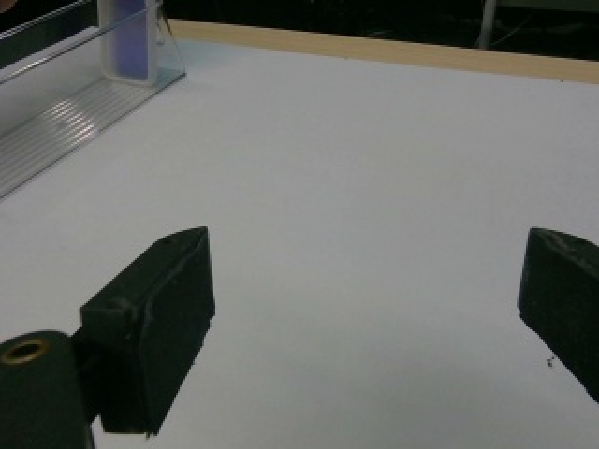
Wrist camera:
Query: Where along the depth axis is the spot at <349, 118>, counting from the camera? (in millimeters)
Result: around 334 millimeters
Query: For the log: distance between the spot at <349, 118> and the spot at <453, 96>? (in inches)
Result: around 3.6 inches
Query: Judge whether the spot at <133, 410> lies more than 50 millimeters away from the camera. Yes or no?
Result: yes
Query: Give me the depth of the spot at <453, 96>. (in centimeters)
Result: around 33.3 centimeters
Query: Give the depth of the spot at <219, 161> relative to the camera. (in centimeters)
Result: around 32.0 centimeters
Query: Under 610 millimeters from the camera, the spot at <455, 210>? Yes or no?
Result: yes
